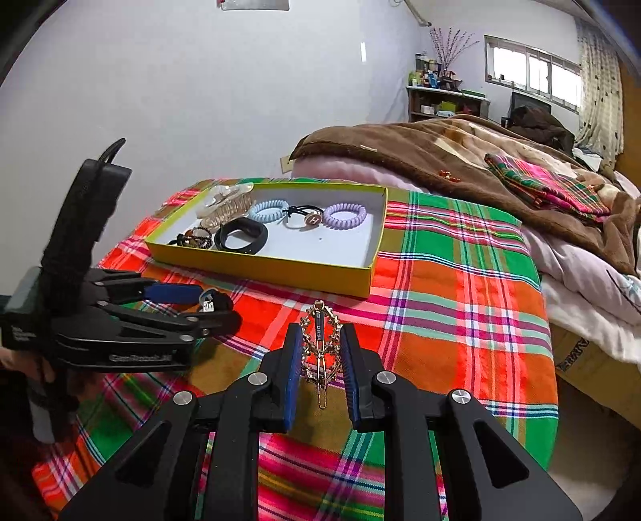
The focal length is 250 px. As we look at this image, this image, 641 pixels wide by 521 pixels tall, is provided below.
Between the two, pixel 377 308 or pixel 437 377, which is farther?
pixel 377 308

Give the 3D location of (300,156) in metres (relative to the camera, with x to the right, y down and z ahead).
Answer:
(-0.046, -0.280, 0.569)

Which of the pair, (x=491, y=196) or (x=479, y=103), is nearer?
(x=491, y=196)

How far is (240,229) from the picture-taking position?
0.946 ft

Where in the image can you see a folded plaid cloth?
(548,184)

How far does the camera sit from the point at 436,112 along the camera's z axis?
5.682 ft

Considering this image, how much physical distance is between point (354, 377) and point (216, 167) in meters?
1.13

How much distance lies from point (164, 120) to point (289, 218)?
34.14 inches

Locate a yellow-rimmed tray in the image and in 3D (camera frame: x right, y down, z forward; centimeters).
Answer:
(281, 267), at (-3.1, -0.2, 20.2)

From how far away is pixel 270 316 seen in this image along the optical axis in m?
0.20

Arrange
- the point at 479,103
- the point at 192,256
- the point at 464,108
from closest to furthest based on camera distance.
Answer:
1. the point at 192,256
2. the point at 479,103
3. the point at 464,108

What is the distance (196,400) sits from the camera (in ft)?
0.21

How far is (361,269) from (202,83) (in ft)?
3.53

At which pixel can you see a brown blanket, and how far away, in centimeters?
[460,152], 56.7 centimeters

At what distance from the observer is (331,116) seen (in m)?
1.30

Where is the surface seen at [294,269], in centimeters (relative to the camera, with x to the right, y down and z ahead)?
(-1.9, 0.1, 19.9)

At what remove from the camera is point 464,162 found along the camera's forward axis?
0.52 metres

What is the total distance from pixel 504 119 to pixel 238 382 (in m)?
2.37

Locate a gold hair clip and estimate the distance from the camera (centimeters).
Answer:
[321,341], 12.8 centimeters

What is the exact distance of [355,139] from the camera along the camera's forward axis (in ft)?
1.69

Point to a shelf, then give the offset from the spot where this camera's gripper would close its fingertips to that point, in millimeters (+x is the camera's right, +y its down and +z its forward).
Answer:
(444, 100), offset (1155, -1581, 1523)

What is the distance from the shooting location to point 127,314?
11.1 centimetres
